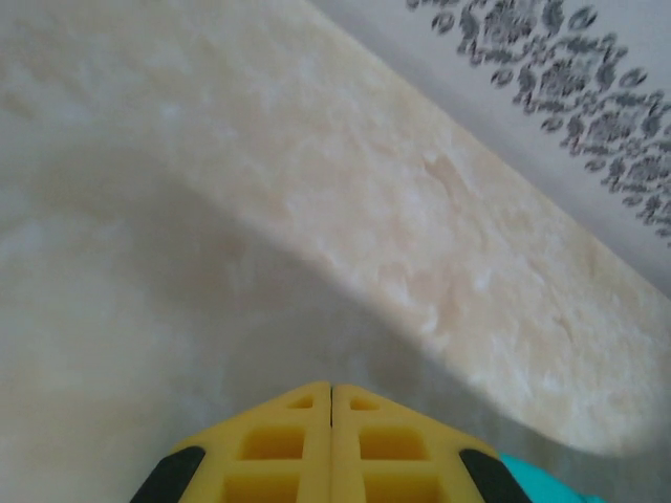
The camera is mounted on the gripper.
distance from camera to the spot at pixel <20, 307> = 142 mm
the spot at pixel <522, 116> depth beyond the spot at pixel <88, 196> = 148 mm
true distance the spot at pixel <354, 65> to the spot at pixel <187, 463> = 265 mm
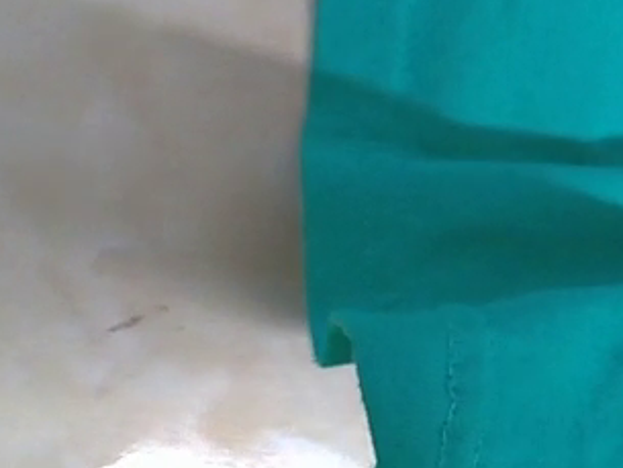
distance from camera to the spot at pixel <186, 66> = 159 mm
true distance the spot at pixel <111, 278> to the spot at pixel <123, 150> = 25 mm
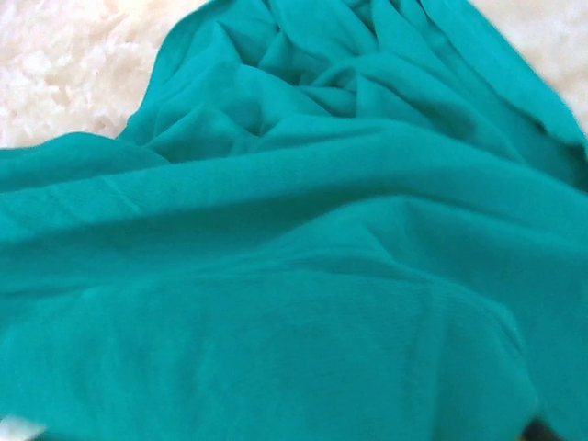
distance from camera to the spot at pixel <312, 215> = 111 mm
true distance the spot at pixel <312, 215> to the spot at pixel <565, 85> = 163 mm
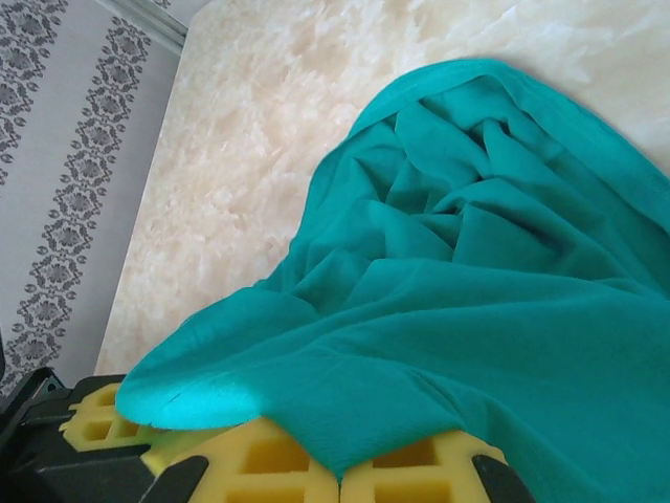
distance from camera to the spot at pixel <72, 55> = 663 mm
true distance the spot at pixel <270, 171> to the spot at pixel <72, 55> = 484 mm
